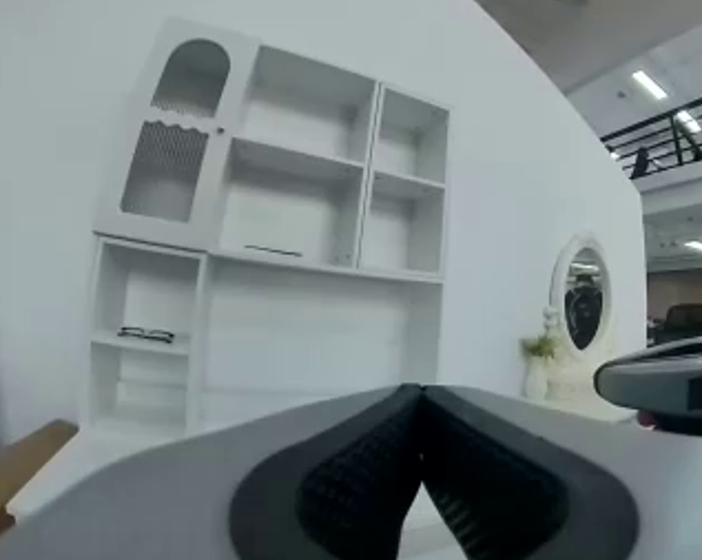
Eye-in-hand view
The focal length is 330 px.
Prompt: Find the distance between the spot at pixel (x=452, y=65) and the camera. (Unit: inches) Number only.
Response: 53.1

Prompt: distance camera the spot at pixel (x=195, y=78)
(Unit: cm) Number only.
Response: 83.8

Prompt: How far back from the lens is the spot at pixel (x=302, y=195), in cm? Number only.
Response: 116.1

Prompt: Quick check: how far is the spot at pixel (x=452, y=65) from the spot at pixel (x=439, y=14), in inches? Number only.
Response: 12.7

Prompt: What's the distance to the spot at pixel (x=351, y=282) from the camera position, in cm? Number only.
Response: 122.3

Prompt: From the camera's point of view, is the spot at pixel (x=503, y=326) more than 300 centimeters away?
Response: Nope.

